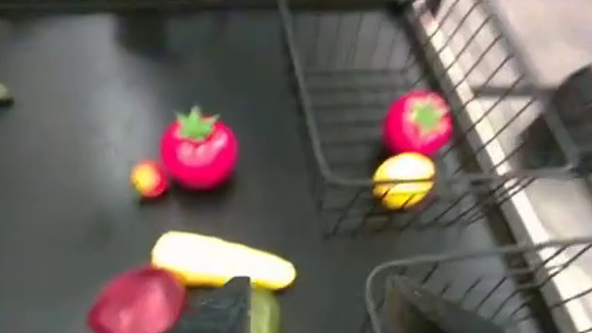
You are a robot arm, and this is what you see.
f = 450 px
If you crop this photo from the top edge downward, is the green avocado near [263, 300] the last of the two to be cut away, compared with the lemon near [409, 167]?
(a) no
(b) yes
b
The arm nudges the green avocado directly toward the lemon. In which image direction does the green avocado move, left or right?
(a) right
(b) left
a
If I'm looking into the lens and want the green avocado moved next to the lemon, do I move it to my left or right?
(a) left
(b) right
a
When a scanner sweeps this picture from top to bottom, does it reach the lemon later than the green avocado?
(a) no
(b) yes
a
